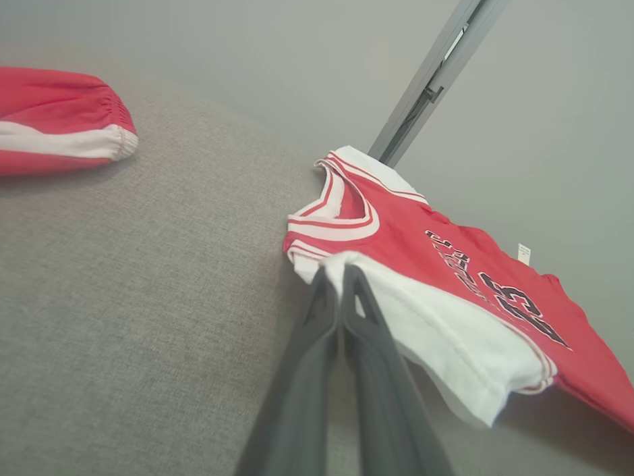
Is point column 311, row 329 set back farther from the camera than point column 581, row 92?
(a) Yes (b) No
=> (b)
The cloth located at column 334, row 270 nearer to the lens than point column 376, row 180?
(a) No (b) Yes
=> (b)
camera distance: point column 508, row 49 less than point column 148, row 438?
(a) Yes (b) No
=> (b)
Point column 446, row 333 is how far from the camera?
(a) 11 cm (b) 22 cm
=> (a)
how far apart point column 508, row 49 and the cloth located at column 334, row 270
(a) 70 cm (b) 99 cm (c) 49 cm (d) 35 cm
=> (a)
